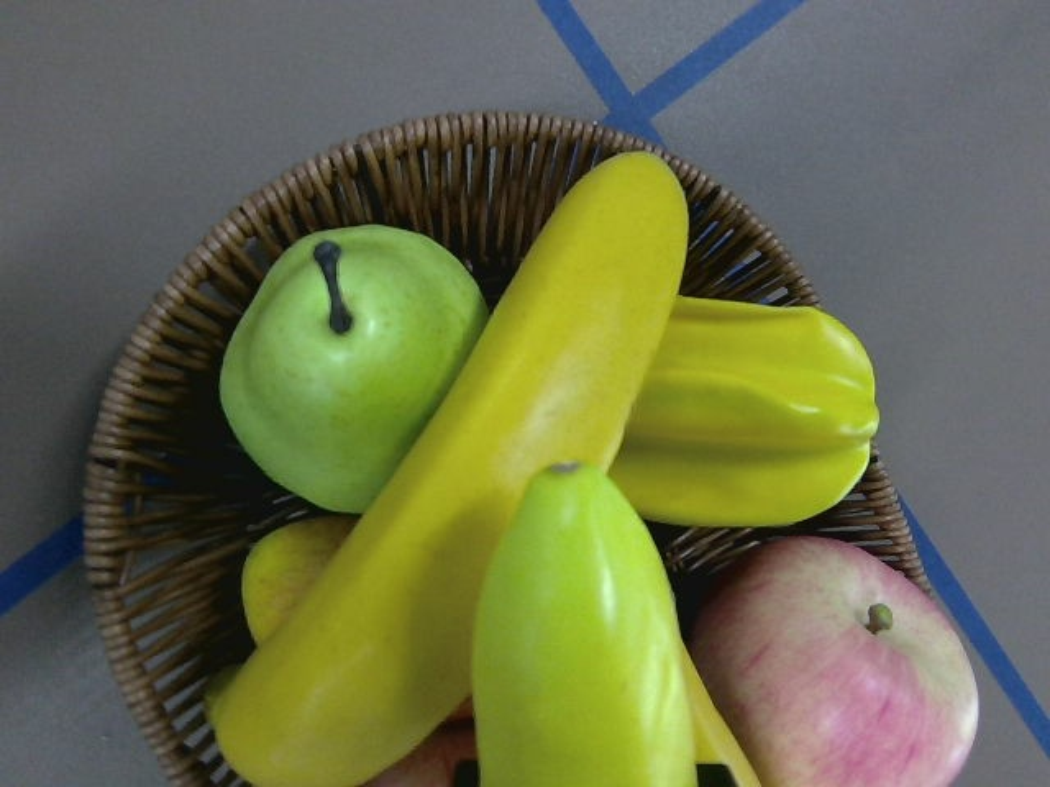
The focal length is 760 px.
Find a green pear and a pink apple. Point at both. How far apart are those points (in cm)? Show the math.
Green pear: pixel (358, 328), depth: about 15.9 cm
Pink apple: pixel (829, 700), depth: about 20.4 cm
Gap across the image: about 15.2 cm
Depth gap = 20.4 - 15.9 = 4.5 cm
Distance = sqrt(gap across the image^2 + depth gap^2) = sqrt(15.2^2 + 4.5^2) = 15.9 cm
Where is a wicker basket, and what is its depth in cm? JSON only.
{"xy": [176, 504], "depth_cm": 21.3}
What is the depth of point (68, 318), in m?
0.226
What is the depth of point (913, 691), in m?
0.208
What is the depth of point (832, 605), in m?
0.219
